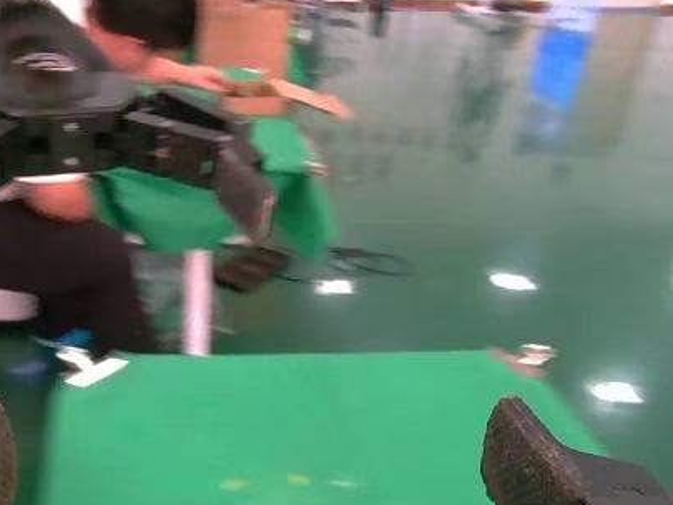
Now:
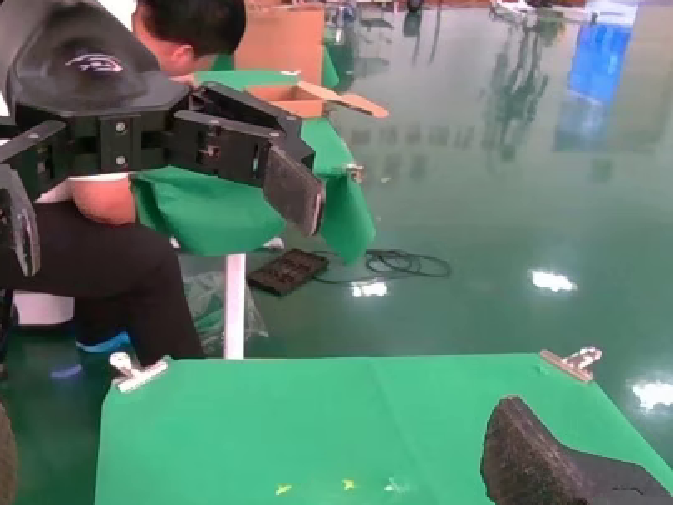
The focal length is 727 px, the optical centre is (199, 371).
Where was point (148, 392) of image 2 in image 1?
[104, 388]
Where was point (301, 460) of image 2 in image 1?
[255, 456]
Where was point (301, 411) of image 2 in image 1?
[256, 406]
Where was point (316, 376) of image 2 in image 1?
[272, 371]
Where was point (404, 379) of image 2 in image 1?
[359, 375]
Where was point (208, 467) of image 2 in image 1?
[161, 462]
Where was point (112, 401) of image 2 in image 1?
[60, 396]
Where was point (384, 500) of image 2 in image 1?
[335, 496]
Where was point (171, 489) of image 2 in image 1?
[124, 484]
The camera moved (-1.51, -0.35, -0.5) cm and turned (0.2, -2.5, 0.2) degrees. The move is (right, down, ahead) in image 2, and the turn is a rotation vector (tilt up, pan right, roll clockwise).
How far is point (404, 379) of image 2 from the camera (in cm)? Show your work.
Match in image 1: (359, 375)
Lens distortion: small
With the camera's turn undone = (359, 375) rotated by (-0.2, 2.5, -0.2) degrees = (393, 377)
Parallax in x = 393 − 404 = -11 px
Pixels from centre = 393 − 199 = 194 px
Depth = (focal length × move right − pixels from centre × move ahead) / parallax = (727 × (-1.51) − 194 × (-0.5)) / (-11) = (-1097.77 − (-97)) / (-11) = -1000.77 / (-11) = 91.0 cm
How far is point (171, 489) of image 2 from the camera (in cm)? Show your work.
Match in image 1: (124, 484)
Lens distortion: small
With the camera's turn undone = (124, 484) rotated by (-0.2, 2.5, -0.2) degrees = (156, 486)
Parallax in x = 156 − 171 = -15 px
Pixels from centre = 156 − 199 = -43 px
Depth = (focal length × move right − pixels from centre × move ahead) / parallax = (727 × (-1.51) − (-43) × (-0.5)) / (-15) = (-1097.77 − 21.5) / (-15) = -1119.27 / (-15) = 74.6 cm
